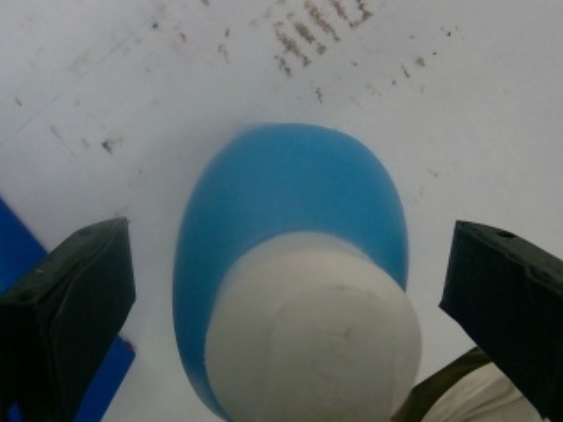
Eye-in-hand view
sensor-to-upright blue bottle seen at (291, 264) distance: 4.7 cm.
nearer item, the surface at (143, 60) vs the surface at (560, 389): The surface at (560, 389).
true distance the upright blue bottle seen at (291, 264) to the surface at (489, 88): 24.7 cm.
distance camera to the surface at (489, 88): 24.4 cm.
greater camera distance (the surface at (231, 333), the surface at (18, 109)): The surface at (18, 109).
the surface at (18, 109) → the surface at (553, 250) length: 35.4 cm.
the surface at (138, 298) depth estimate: 24.6 cm.
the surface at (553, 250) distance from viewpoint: 26.9 cm.
